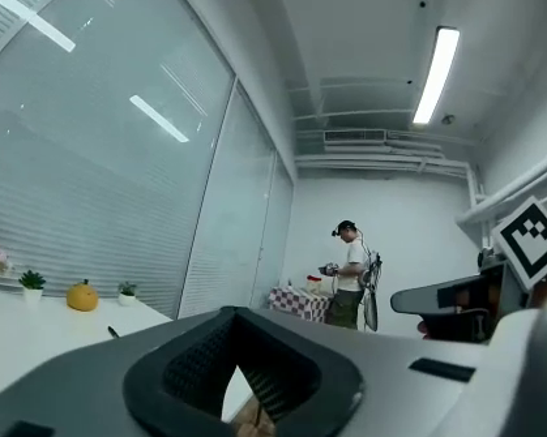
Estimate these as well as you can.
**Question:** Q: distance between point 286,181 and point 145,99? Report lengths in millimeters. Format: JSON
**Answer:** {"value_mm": 2374}

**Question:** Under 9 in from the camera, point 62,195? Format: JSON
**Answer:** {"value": false}

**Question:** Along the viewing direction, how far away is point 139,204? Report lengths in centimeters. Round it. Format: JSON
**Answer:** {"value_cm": 68}

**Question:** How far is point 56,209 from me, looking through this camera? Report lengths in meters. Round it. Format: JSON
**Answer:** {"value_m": 0.37}

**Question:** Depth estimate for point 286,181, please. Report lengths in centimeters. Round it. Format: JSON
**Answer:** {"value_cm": 290}

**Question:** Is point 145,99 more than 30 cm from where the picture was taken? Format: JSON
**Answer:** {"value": true}

